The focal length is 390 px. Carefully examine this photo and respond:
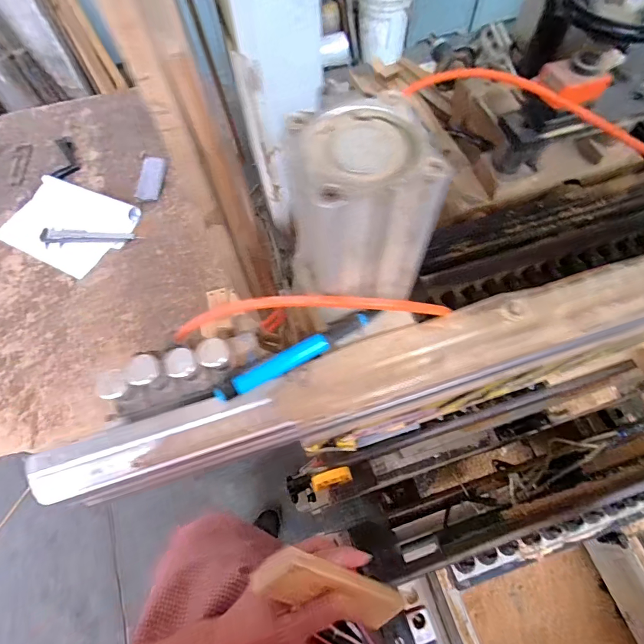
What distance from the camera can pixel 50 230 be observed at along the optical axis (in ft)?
3.28

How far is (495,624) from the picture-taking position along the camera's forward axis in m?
1.11

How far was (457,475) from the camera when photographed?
49.84 inches

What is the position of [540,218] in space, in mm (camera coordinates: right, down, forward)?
(313, -148, 552)

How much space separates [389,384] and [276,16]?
530 millimetres

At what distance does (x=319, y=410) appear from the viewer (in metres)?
0.25

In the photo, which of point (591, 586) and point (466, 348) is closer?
point (466, 348)

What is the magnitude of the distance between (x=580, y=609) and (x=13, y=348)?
165.7 centimetres

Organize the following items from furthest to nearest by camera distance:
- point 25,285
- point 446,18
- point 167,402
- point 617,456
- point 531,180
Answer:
point 446,18
point 25,285
point 617,456
point 531,180
point 167,402

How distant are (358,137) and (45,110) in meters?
1.45

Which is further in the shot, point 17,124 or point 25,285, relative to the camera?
point 17,124

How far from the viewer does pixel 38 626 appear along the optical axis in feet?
3.74

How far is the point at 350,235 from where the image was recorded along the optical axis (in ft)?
0.63

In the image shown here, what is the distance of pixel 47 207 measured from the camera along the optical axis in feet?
3.37

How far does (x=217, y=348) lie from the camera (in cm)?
24.6

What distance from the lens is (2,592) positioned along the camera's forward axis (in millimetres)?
1161

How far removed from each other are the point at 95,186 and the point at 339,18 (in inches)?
64.89

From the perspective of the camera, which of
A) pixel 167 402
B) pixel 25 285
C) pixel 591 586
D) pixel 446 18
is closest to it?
pixel 167 402

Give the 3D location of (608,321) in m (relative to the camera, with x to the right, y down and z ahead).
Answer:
(0.204, 0.000, 0.274)

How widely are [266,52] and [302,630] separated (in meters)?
0.68

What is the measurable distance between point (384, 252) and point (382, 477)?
0.79 meters

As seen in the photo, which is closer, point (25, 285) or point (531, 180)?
point (531, 180)

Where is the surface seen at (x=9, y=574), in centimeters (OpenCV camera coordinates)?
(-96.0, 77.5, 118.4)
